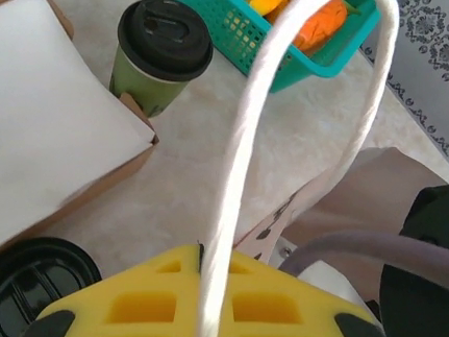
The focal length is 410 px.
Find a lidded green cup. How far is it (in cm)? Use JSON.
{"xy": [161, 58], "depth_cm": 34.4}
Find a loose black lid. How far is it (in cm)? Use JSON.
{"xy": [31, 298], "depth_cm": 30.4}
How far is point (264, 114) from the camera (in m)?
0.52
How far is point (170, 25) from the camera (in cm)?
36.2
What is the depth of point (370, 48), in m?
0.76
